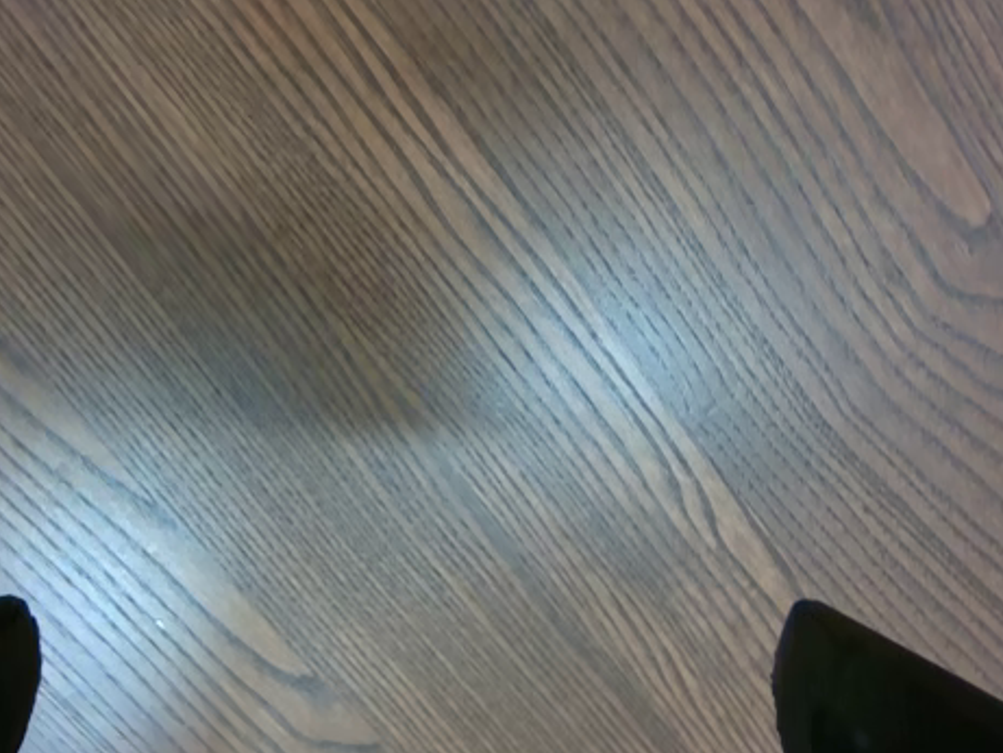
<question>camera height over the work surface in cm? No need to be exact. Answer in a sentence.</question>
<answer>The lens's height over the work surface is 24 cm.</answer>
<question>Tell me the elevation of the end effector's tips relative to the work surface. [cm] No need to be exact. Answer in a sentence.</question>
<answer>The tool tip's height over the work surface is 15 cm.</answer>
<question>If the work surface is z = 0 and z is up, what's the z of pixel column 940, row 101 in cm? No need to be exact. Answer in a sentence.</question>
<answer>Pixel column 940, row 101 is 0 cm above the work surface.</answer>
